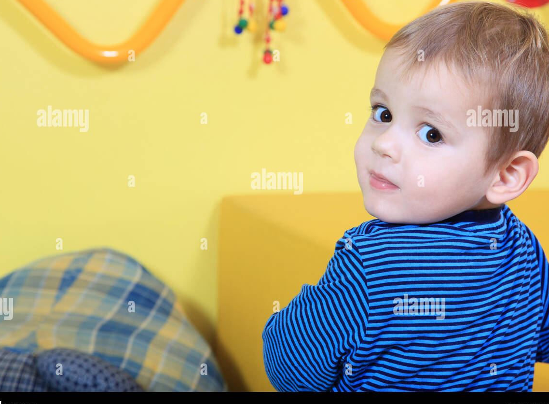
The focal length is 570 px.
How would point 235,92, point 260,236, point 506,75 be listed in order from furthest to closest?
point 235,92
point 260,236
point 506,75

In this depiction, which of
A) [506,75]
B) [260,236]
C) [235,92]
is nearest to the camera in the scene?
[506,75]

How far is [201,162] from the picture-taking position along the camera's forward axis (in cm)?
111

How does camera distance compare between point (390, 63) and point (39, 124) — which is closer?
point (390, 63)

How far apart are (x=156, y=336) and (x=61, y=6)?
601 mm

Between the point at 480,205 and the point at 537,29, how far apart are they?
14 centimetres

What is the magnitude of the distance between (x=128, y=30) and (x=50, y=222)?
39 centimetres

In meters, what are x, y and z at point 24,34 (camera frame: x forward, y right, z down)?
(1.01, -0.44, -0.30)

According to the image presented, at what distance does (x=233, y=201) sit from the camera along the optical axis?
41.9 inches

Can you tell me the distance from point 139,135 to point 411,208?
756 millimetres

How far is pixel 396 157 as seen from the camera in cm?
42

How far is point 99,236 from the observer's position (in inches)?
43.5

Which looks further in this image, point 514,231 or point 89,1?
point 89,1

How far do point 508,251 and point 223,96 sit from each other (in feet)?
2.47

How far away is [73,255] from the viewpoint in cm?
104

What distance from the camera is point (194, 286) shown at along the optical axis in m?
1.16

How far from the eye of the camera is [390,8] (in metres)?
1.11

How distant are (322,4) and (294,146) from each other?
277 mm

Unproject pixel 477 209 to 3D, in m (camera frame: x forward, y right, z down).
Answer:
(0.45, 0.16, 0.01)

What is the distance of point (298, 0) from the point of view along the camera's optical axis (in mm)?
1079

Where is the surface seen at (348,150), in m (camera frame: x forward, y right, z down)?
(1.16, 0.15, -0.10)

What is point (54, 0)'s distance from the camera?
1.00 metres

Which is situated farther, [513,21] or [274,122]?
[274,122]
